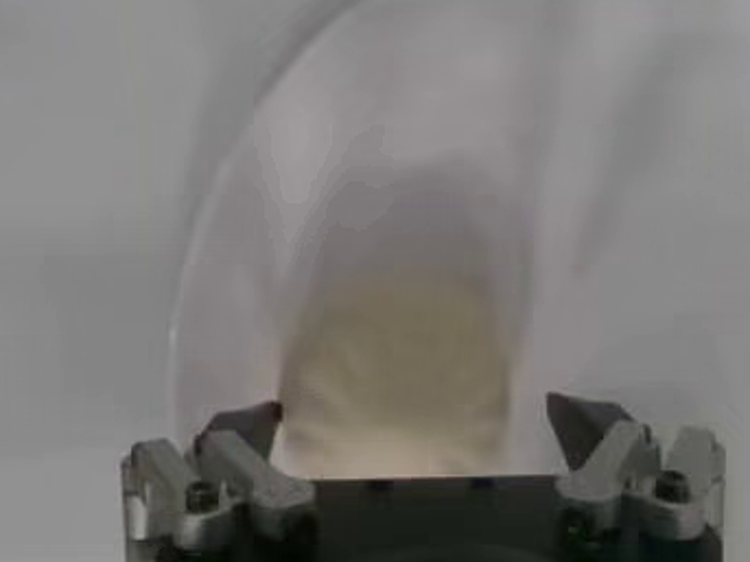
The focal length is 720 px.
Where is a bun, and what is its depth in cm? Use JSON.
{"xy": [399, 370], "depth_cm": 27.1}
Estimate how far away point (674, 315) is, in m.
0.27
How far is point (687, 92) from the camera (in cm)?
25.9
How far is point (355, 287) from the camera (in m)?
0.26
